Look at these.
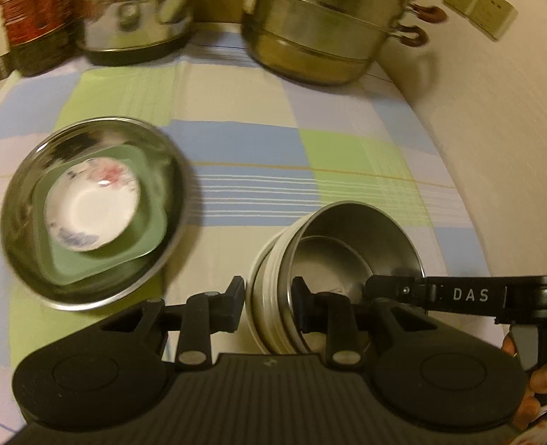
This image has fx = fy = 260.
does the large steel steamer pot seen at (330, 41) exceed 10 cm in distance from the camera yes
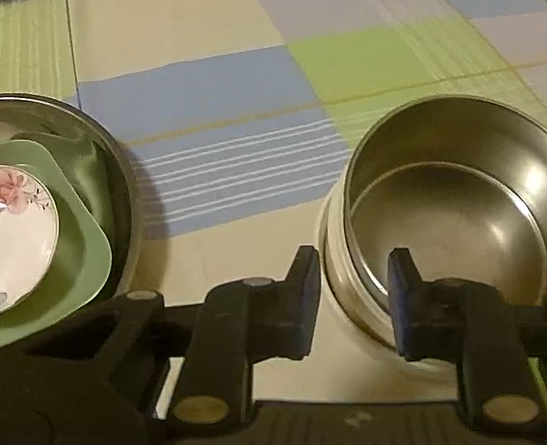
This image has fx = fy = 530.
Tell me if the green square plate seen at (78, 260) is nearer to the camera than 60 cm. yes
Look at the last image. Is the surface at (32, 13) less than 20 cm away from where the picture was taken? no
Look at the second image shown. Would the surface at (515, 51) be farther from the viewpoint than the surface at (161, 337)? yes
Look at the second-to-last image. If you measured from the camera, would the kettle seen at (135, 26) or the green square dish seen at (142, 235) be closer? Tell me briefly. The green square dish is closest.
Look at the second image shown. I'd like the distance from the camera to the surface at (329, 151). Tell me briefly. It's 35.3 cm away.
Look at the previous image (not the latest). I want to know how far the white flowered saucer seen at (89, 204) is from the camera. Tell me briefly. It's roughly 22.2 cm from the lens.
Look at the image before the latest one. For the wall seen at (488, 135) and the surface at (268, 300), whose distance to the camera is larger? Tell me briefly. The wall seen at (488, 135) lies farther out.
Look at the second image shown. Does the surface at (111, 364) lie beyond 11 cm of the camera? no
